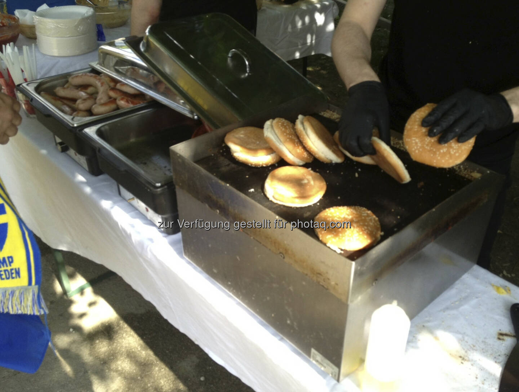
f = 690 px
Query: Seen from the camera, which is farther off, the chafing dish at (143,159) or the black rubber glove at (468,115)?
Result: The chafing dish
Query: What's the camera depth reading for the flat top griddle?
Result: Approx. 121 cm
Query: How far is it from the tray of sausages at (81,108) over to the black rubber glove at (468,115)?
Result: Approx. 92 cm
